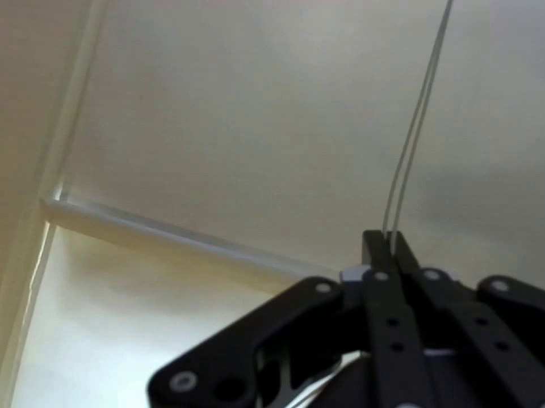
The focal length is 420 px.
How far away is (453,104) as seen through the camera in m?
0.220

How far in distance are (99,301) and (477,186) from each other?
23.7 cm

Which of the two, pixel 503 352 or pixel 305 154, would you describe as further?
pixel 305 154

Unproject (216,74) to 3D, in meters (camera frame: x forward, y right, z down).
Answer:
(0.253, -0.033, -0.077)

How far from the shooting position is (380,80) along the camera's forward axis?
0.752ft

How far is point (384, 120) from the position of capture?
8.97 inches

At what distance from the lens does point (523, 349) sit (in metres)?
0.083

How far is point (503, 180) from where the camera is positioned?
0.213m

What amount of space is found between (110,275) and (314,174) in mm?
143

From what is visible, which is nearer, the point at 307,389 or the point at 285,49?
the point at 307,389

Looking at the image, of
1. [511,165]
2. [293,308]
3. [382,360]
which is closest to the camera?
[382,360]

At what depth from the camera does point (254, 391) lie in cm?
8.7

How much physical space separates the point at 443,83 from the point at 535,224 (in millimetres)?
91

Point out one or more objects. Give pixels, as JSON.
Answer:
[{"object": "two-strand cord", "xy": [442, 25]}]

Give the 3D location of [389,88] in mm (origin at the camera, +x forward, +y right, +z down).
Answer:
(228, 66, -65)

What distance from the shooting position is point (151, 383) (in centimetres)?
8.7

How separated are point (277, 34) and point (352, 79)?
0.052 metres

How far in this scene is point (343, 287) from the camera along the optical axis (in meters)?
0.124
